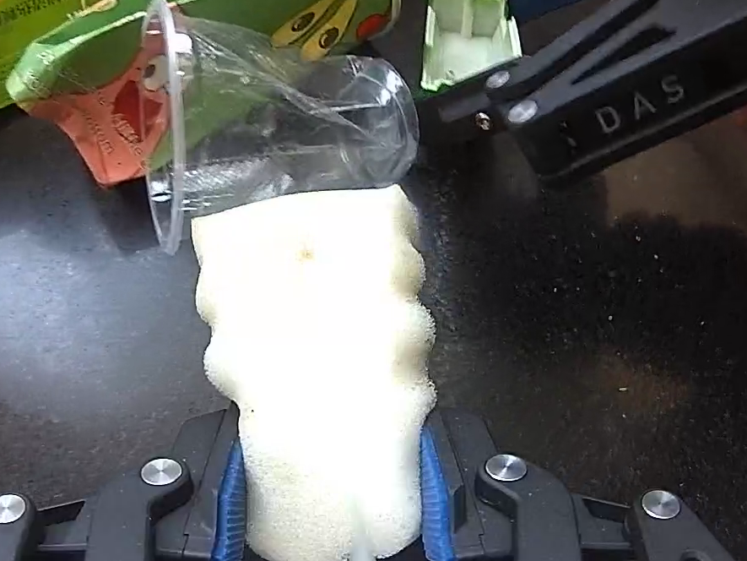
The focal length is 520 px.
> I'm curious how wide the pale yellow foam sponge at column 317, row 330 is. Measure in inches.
I'd estimate 1.5 in.
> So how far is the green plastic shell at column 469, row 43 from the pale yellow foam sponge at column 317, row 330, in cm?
Around 13.8 cm, point to point.
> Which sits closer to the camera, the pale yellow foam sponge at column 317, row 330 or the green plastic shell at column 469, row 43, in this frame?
The nearer one is the pale yellow foam sponge.
